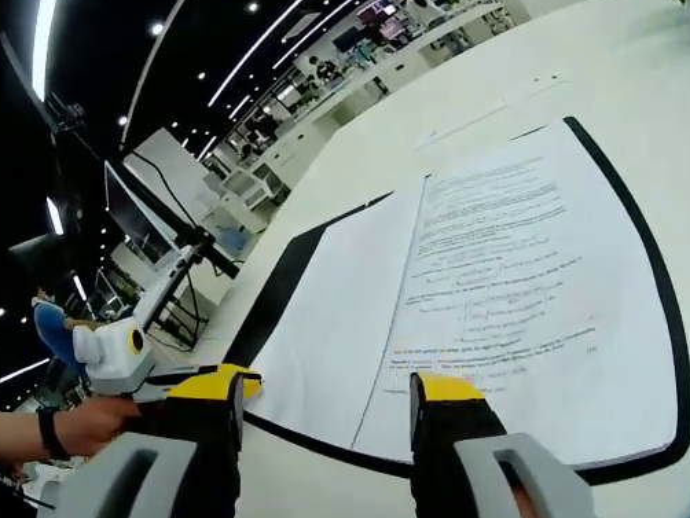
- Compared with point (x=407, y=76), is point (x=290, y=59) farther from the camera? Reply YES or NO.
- YES
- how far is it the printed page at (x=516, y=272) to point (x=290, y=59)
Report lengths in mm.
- 6179 mm
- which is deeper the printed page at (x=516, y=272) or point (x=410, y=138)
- point (x=410, y=138)
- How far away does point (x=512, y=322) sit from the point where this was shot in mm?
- 147 mm
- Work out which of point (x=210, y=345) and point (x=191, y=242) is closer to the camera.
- point (x=210, y=345)
